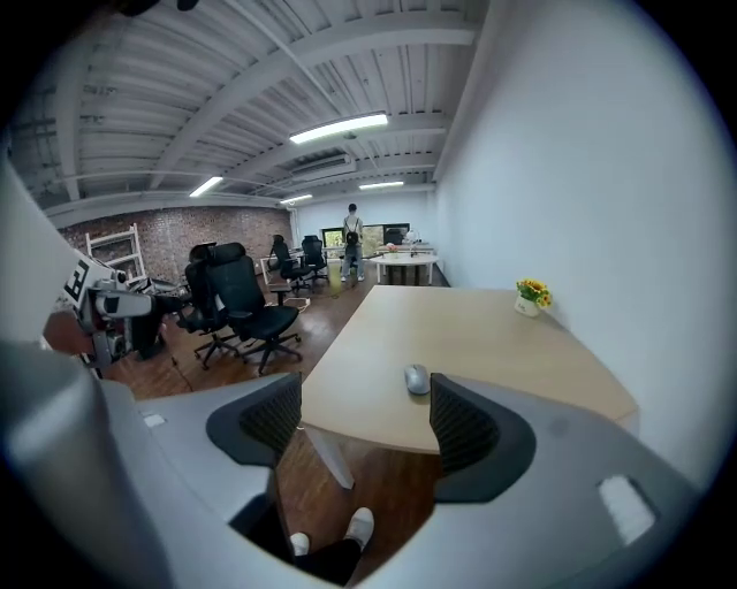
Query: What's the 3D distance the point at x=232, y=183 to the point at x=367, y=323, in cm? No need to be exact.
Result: I get 547 cm.
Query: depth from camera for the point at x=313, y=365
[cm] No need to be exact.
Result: Estimated at 155 cm.
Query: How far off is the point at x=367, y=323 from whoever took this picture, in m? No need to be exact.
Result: Estimated at 0.75 m.
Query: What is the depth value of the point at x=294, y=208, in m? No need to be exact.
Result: The camera is 6.28 m from the point at x=294, y=208.
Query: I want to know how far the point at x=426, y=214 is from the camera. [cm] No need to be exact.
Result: Roughly 570 cm.
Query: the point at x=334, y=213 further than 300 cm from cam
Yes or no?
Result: Yes.
